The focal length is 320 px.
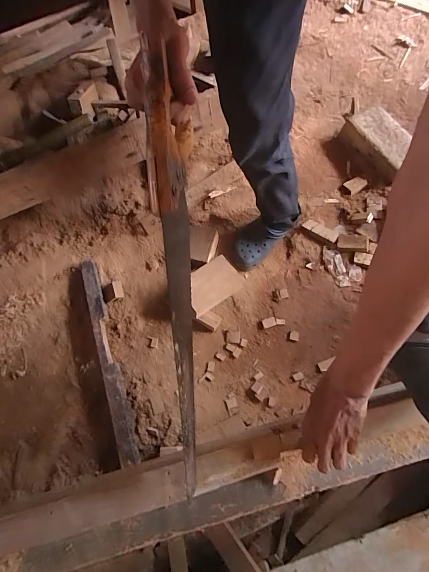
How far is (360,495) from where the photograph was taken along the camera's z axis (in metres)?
0.800

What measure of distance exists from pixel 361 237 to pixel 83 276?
0.897 metres

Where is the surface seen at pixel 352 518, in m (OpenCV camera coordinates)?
(0.333, 0.564, 0.785)

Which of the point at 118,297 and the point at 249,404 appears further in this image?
the point at 118,297

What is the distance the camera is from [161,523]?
54.9 cm

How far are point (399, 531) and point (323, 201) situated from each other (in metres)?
0.909

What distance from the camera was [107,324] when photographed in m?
1.003

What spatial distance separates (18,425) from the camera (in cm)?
91.3

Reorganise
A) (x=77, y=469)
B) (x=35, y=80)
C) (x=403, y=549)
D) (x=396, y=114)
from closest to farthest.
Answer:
(x=403, y=549) → (x=77, y=469) → (x=35, y=80) → (x=396, y=114)

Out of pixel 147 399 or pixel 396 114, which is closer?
pixel 147 399

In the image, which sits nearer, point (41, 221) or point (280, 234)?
point (280, 234)

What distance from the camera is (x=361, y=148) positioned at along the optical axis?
1.122 metres

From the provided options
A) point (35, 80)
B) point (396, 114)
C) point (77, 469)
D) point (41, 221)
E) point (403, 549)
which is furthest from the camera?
point (396, 114)

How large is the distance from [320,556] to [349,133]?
4.063 ft

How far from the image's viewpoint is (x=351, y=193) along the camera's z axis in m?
1.112

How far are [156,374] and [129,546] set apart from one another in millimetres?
439

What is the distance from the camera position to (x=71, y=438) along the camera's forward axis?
889 mm

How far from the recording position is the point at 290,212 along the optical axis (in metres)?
0.915

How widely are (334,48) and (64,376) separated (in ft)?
5.403

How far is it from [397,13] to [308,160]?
0.903m

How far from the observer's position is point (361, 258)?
101.8 centimetres

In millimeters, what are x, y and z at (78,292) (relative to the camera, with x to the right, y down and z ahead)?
(-420, 20, 1003)

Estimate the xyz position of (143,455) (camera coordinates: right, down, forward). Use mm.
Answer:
(-189, 450, 861)
